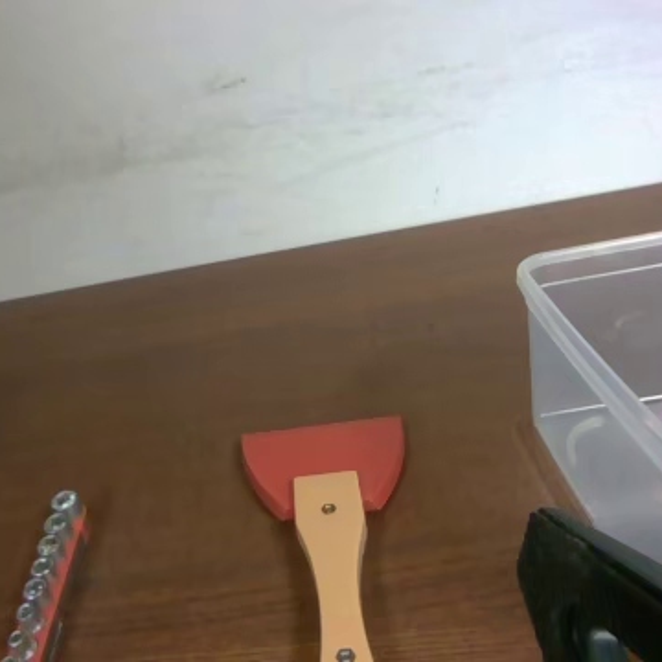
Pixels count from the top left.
Question: I need the orange-bladed scraper at 324,467 lined up with the gripper without moving the gripper. Should I move it left or right, as it appears in the image?
Answer: left

Question: gripper goes 96 mm forward, fingertips short of the orange-bladed scraper at 324,467? True or false?
Answer: true

